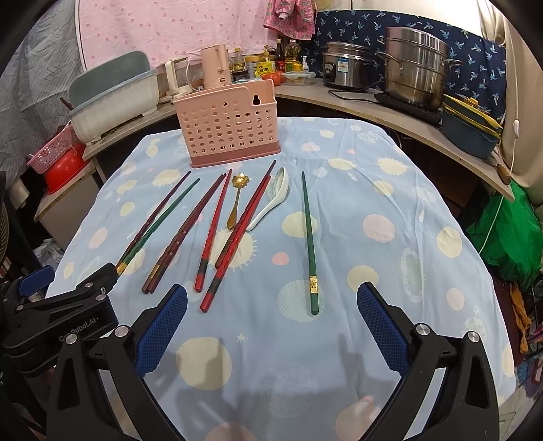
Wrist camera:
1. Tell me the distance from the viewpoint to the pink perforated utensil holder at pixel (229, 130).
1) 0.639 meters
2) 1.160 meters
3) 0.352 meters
3
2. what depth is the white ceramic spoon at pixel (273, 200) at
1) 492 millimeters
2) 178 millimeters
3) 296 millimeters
3
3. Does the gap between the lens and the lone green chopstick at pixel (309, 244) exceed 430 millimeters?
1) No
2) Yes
1
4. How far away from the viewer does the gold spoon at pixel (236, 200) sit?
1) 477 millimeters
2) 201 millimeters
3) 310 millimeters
3
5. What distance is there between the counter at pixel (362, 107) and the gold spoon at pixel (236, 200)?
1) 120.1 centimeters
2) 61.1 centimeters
2
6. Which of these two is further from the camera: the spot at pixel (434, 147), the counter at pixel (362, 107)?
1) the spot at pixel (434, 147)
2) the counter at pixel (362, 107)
2
